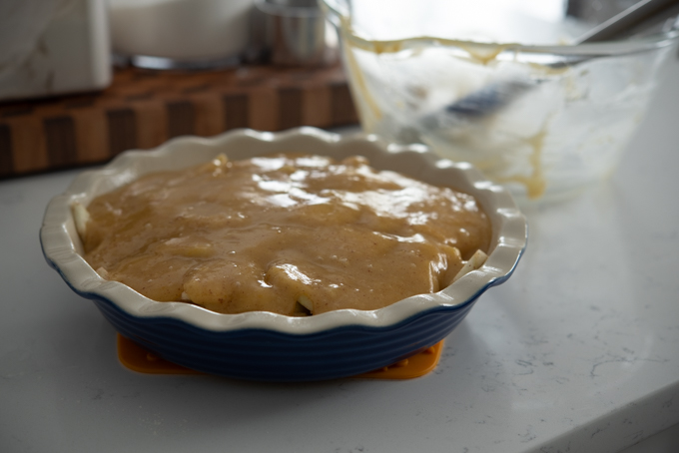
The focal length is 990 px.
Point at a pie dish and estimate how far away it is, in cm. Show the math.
Pixel: (280, 331)
Edge pixels: (56, 267), (511, 271)
Apparent span = sqrt((511 - 56)**2 + (271 - 267)**2) = 455 px
Real span ~ 25.0 cm
Distance = focal length * real span / apparent span = 990 * 25.0 / 455 = 54.4 cm
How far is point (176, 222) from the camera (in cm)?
59.7
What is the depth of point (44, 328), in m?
0.61
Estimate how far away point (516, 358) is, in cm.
59.8
